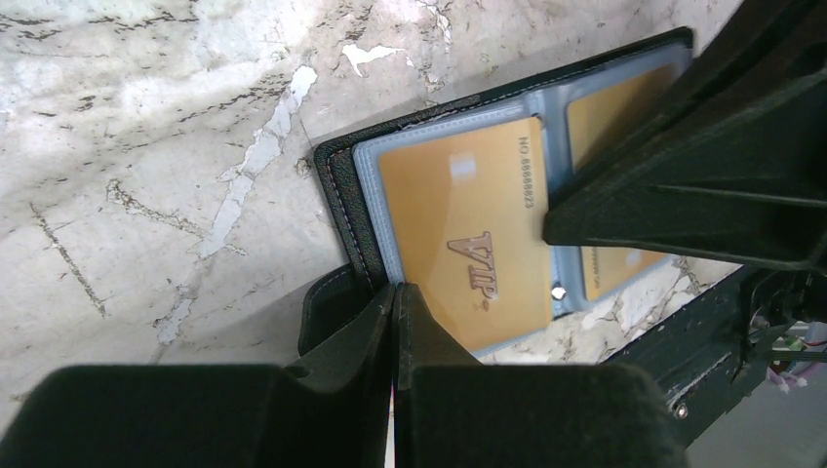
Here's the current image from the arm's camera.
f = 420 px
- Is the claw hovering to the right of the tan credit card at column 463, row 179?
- No.
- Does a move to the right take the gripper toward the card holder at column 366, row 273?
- No.
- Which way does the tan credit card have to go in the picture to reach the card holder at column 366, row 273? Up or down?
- Down.
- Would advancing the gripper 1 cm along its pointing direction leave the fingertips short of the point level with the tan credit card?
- Yes.
